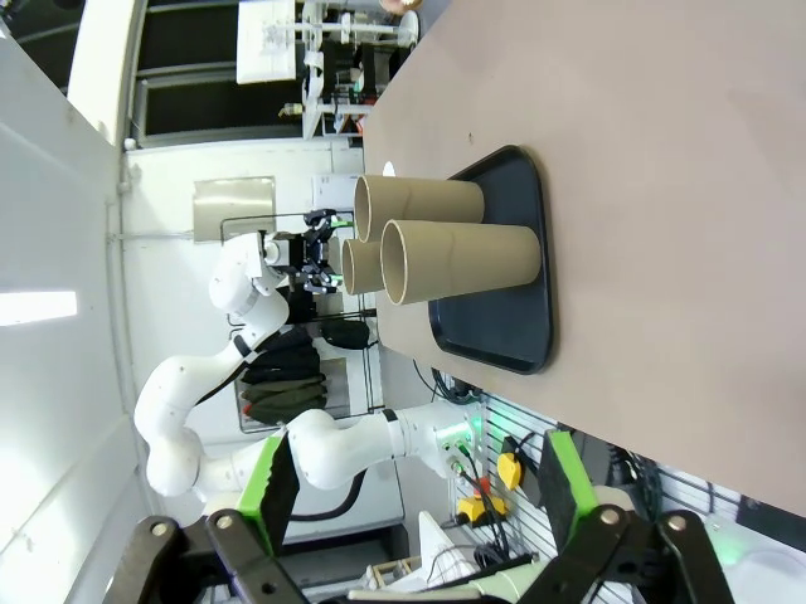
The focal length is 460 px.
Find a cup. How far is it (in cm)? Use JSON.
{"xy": [432, 261], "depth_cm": 42.7}
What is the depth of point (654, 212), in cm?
32.2
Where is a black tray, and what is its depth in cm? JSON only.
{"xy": [501, 327], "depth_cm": 57.6}
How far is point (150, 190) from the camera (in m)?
3.618
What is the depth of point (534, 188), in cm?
46.2
